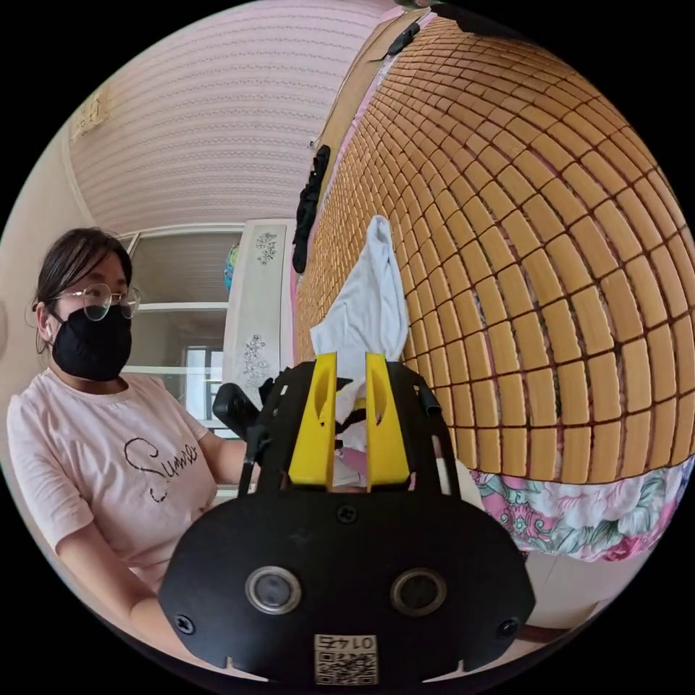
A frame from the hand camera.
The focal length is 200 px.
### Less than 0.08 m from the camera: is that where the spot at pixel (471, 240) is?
no

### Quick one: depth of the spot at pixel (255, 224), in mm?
around 1574 mm

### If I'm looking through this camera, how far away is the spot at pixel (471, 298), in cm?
around 14.8 cm

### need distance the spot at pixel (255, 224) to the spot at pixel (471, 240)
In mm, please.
around 2069 mm

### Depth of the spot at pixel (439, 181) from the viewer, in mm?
around 161 mm

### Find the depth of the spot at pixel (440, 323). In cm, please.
around 18.6 cm

